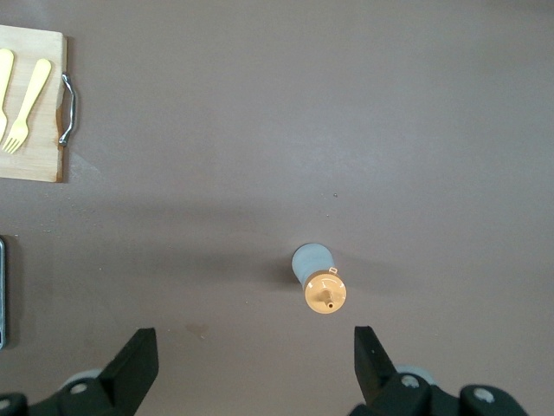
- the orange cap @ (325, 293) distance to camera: 16.8 in
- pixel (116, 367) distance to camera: 4.6 in
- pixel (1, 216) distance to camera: 22.5 in
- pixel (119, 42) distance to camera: 21.5 in
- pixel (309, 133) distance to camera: 22.3 in
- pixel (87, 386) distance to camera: 4.1 in
